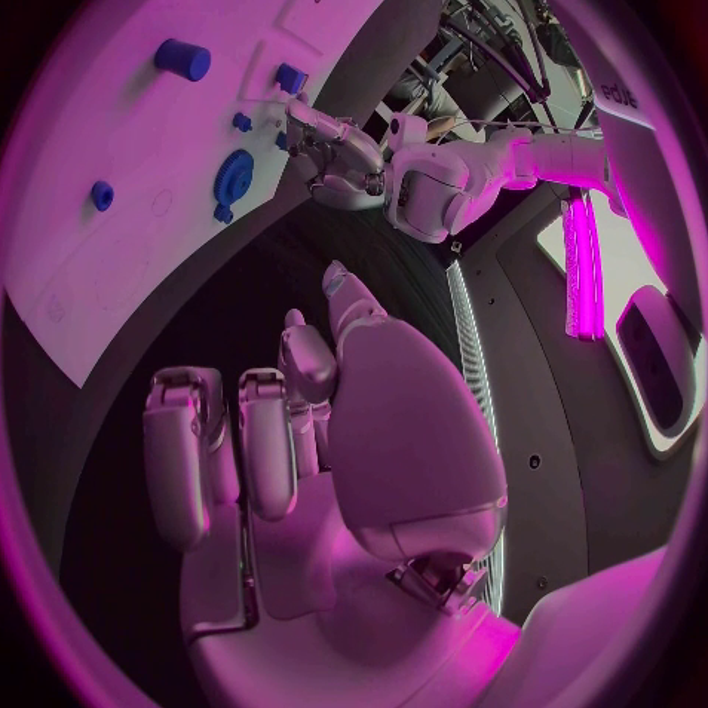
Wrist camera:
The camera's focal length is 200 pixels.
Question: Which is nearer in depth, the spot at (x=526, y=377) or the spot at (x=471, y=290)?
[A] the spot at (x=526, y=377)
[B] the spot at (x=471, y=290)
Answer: A

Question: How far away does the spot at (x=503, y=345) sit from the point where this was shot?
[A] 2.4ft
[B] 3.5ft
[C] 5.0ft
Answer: C

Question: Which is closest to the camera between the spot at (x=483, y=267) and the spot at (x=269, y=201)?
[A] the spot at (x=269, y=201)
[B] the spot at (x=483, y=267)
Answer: A

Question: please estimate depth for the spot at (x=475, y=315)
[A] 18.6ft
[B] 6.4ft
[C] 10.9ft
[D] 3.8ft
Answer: B

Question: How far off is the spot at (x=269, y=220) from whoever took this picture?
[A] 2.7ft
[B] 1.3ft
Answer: B

